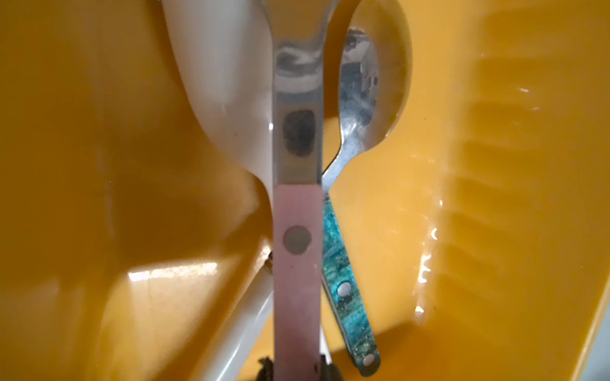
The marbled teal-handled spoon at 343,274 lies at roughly 0.14 metres from the camera.
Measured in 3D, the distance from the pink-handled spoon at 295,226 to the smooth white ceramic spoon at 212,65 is 0.04 metres.
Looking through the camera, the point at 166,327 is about 0.12 metres away.
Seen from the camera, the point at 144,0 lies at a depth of 0.09 metres.
